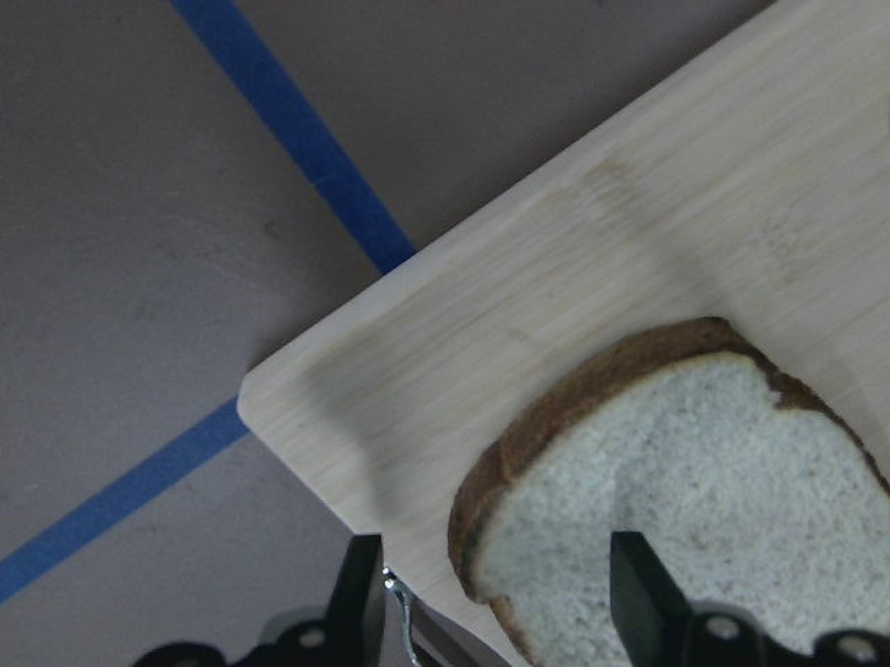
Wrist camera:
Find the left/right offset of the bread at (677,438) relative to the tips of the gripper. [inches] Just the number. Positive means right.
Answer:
+1.6
